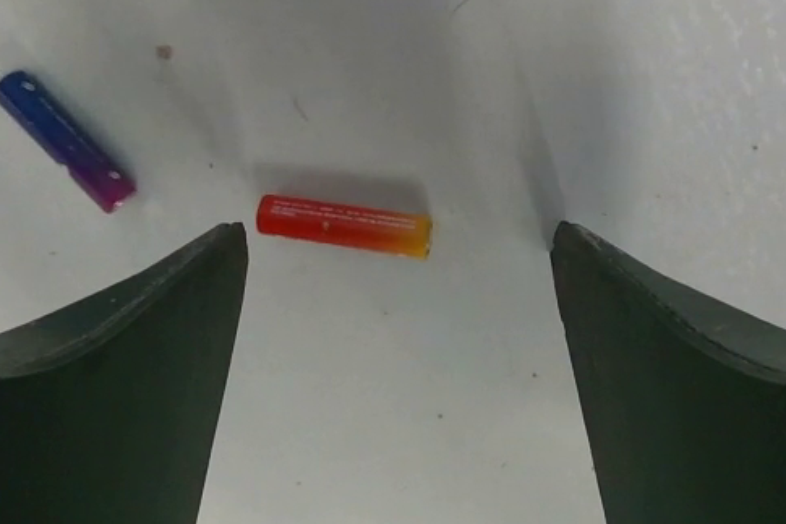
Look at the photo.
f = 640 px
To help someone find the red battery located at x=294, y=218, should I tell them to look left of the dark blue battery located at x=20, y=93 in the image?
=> no
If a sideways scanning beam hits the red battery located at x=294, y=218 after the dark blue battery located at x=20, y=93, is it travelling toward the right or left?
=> right
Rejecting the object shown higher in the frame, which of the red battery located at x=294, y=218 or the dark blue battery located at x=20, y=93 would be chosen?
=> the red battery
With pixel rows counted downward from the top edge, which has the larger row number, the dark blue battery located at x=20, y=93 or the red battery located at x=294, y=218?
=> the red battery
